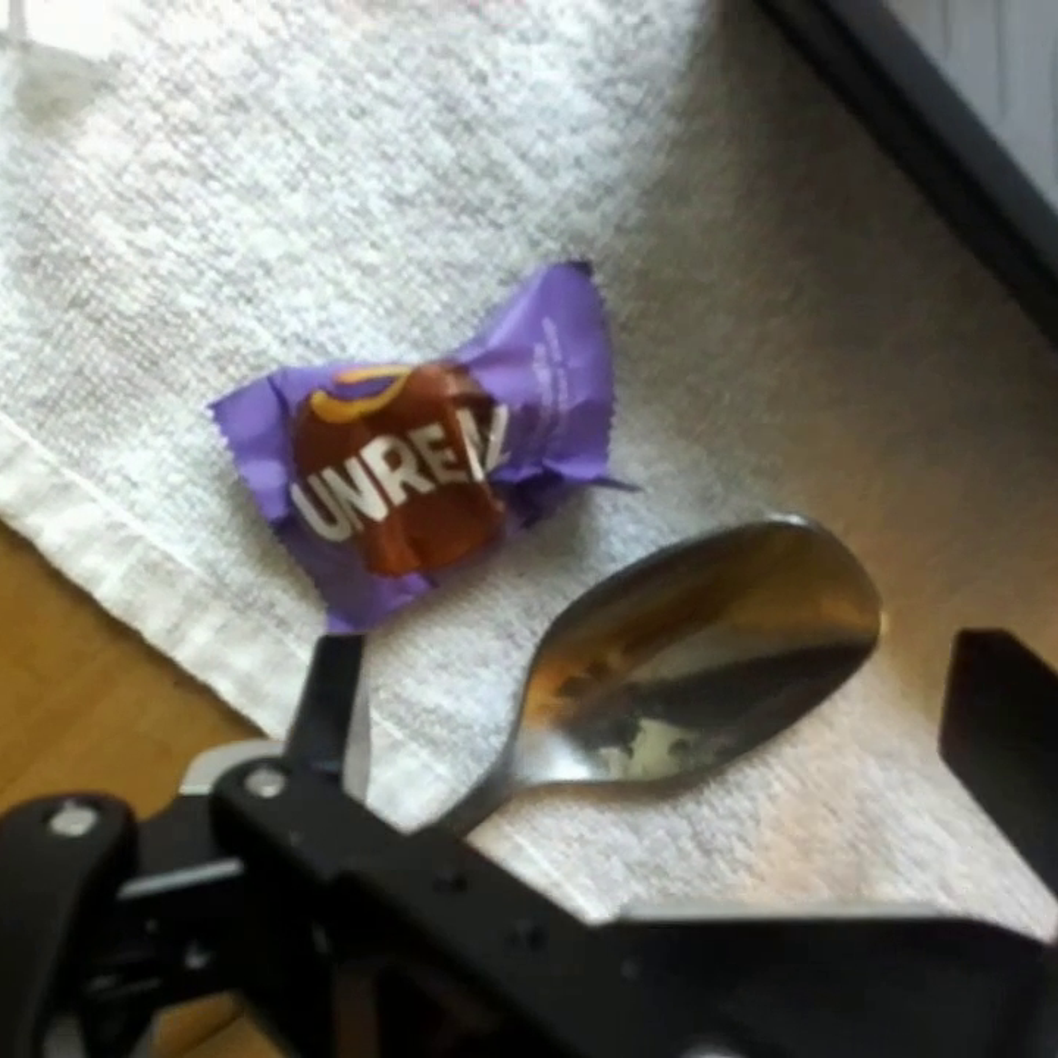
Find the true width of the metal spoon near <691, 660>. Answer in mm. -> approximately 37 mm
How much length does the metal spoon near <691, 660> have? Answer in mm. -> approximately 76 mm
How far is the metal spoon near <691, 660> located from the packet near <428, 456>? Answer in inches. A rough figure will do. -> approximately 2 in
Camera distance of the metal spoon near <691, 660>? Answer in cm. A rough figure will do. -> approximately 17 cm
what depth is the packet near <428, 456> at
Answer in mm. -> approximately 163 mm
